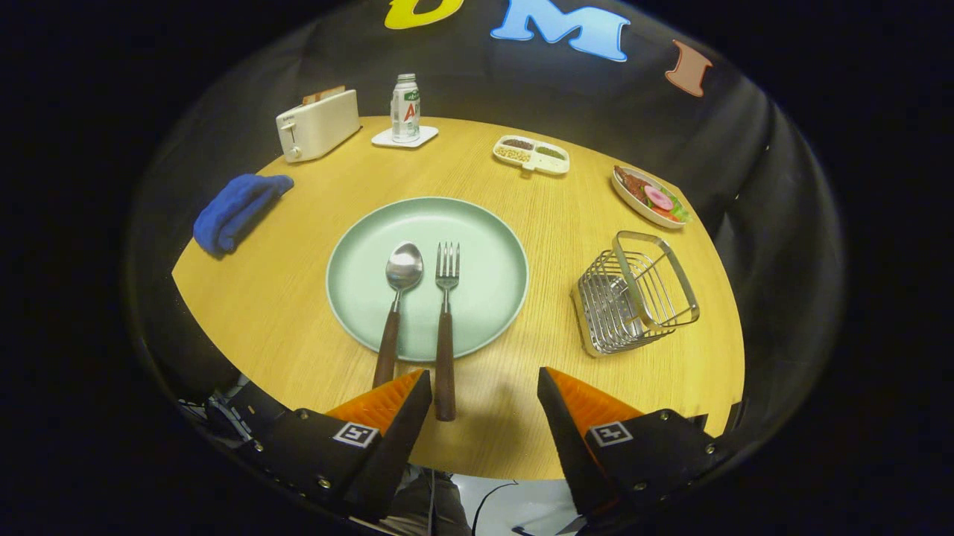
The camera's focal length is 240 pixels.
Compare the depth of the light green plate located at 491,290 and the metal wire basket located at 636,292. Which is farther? the light green plate
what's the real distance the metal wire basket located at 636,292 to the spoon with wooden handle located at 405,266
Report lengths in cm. 21.5 cm
